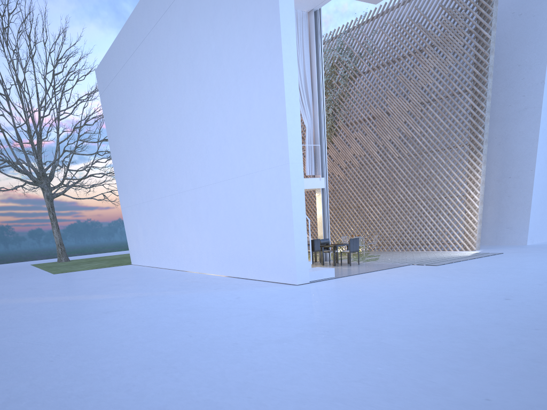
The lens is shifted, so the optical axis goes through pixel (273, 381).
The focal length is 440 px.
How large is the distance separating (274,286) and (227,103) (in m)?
2.53

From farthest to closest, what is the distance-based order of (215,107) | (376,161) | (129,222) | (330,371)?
(129,222), (376,161), (215,107), (330,371)

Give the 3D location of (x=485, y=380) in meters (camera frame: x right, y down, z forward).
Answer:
(1.01, -0.01, 2.08)

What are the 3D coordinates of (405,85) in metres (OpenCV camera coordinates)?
(2.32, -5.20, 7.70)

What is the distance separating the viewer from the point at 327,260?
7.98m

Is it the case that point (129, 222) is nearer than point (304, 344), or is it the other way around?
point (304, 344)

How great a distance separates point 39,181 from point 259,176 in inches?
459

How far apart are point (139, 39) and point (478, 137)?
601 centimetres

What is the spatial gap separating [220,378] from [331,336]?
99 cm

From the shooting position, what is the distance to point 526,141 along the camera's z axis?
737 cm

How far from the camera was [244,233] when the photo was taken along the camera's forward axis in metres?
6.28

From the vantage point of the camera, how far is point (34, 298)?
653 cm

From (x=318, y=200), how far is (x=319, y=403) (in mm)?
6579

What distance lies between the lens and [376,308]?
12.6 ft

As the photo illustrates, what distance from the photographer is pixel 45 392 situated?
247 cm

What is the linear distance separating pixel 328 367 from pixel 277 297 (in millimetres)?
2491

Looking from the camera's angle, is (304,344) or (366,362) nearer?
(366,362)

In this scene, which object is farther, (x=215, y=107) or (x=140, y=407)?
(x=215, y=107)

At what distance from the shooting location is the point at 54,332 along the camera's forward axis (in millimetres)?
4014

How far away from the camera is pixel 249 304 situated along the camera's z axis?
457cm

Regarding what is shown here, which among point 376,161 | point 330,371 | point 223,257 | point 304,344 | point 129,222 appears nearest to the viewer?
point 330,371

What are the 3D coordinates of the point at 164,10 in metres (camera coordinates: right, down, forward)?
(-1.64, -5.58, 6.61)

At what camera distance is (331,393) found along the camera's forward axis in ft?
6.88
